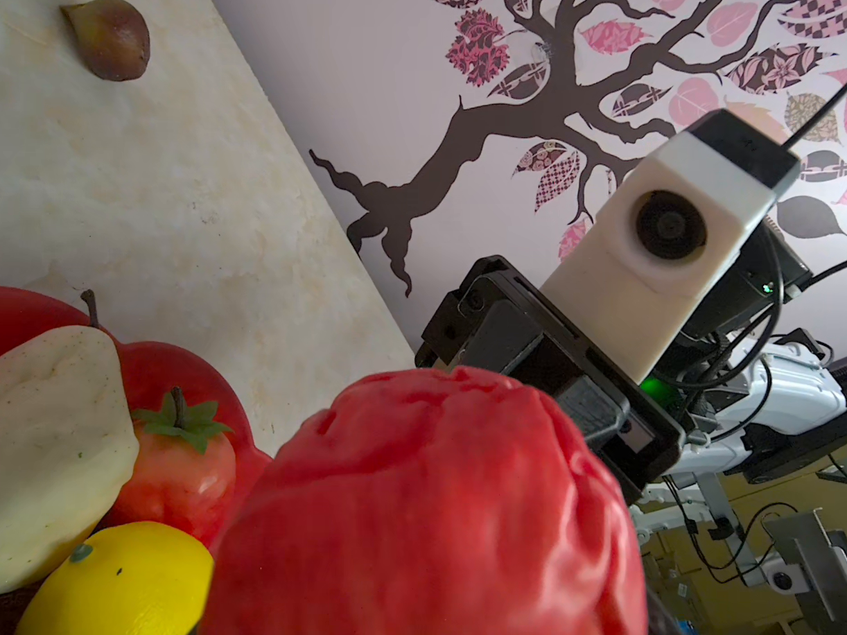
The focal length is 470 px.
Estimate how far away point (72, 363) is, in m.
0.176
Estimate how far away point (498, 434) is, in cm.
6.7
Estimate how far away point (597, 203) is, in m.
0.649
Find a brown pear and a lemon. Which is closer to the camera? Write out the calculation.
Brown pear: pixel (110, 29), depth ≈ 33.2 cm
Lemon: pixel (115, 610), depth ≈ 15.6 cm
Depths: 15.6 < 33.2
Closer to the camera: lemon
